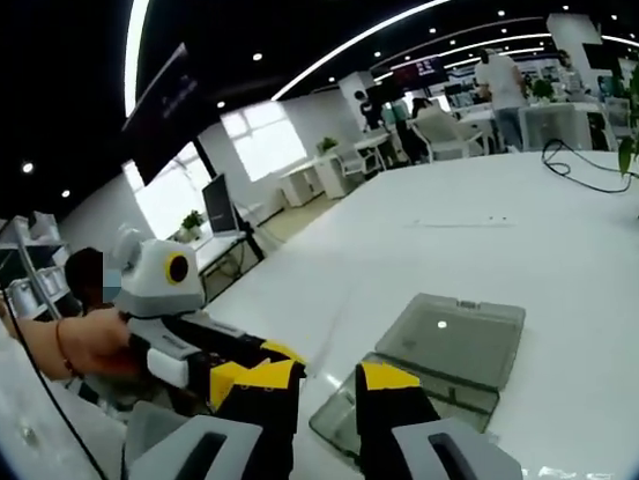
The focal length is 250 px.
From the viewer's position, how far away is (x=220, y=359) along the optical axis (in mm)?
132

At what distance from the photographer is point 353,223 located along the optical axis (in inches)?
31.00

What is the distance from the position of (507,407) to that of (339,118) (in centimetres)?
694.5

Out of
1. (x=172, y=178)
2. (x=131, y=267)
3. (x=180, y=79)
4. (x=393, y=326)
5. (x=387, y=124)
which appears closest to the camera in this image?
(x=131, y=267)

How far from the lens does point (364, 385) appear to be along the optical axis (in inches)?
3.20

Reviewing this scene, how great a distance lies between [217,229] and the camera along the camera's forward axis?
103.3cm

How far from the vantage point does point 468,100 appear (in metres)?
4.55

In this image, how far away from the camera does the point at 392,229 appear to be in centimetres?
62.3

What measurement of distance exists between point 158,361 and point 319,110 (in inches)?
263.64

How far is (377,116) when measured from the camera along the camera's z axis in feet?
12.04

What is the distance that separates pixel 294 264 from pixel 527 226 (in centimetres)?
61.2

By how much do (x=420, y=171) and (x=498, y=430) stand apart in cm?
102.9

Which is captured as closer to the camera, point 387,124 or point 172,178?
point 387,124

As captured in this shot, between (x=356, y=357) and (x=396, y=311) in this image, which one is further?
(x=396, y=311)

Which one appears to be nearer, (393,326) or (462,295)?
(393,326)

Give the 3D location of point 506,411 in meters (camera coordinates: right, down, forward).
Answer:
(0.189, 0.170, 0.144)

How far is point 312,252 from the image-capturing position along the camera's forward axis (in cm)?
72.7

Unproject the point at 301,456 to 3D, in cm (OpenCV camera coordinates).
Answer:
(-2.5, 25.4, 20.4)

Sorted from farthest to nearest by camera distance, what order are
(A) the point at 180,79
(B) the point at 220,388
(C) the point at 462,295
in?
(A) the point at 180,79
(C) the point at 462,295
(B) the point at 220,388

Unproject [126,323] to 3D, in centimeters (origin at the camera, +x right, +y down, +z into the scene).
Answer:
(-16.2, 6.6, 14.7)

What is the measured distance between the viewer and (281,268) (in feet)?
2.38

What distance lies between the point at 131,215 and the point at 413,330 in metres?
5.12

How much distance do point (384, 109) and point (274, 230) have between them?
9.075 feet
